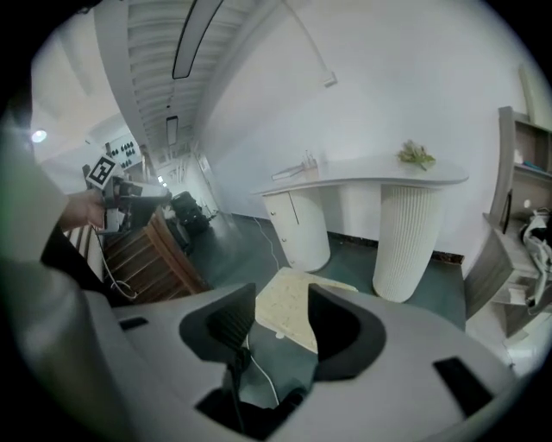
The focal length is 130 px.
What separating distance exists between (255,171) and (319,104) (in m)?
1.129

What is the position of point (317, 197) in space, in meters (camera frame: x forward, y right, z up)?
(0.835, 0.260, 0.149)

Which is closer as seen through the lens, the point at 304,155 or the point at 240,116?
the point at 304,155

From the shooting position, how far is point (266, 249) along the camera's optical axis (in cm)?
153.9

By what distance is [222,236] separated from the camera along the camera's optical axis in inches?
87.65

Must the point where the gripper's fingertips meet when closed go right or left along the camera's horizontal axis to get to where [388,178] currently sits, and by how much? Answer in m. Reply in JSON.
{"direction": "right", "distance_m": 0.347}

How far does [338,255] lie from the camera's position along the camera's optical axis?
1099 mm

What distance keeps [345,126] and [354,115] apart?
0.334 ft

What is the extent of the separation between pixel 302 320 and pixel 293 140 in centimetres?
127.7

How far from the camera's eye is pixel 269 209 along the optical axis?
0.832 meters

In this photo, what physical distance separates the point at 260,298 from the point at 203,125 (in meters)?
3.105

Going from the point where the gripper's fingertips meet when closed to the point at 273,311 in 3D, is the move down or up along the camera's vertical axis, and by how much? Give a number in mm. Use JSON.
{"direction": "down", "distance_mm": 283}

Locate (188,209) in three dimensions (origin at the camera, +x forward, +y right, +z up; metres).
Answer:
(2.427, -1.911, 0.218)

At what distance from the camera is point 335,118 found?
0.745 metres

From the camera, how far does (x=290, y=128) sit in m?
1.027

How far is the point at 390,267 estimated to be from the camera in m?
0.506

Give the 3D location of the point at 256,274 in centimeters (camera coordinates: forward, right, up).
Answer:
(122.1, -21.9, -54.0)

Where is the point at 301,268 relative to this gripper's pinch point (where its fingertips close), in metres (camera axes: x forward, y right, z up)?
(0.932, 0.197, -0.359)

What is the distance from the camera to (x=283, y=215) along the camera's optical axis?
0.809 m

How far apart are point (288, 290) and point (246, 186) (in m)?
1.859

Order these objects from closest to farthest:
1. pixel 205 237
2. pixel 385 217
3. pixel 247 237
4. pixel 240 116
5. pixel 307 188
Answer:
pixel 385 217
pixel 307 188
pixel 240 116
pixel 247 237
pixel 205 237

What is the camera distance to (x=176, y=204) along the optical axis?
89.08 inches

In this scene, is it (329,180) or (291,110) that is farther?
(291,110)

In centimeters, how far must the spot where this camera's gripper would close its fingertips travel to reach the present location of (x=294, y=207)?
68.7

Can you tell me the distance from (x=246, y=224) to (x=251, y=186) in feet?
2.530

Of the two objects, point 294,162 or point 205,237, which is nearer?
point 294,162

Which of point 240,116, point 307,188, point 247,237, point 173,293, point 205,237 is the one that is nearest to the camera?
point 307,188
